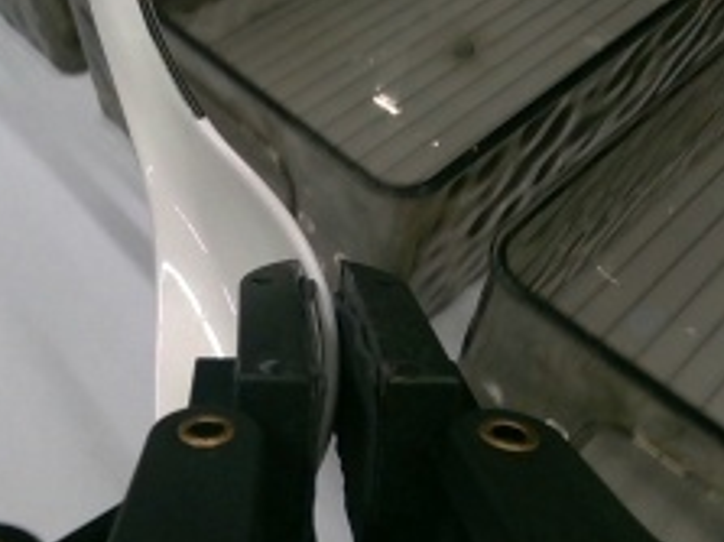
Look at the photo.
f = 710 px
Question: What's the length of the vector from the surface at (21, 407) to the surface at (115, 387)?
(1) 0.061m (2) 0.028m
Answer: 2

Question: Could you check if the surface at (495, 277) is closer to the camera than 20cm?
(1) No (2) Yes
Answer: 2

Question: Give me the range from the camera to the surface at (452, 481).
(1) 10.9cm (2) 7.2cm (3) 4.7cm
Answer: 2

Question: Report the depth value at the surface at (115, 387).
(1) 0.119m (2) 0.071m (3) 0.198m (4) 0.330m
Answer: 3

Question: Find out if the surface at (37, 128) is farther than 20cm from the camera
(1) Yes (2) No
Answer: 1

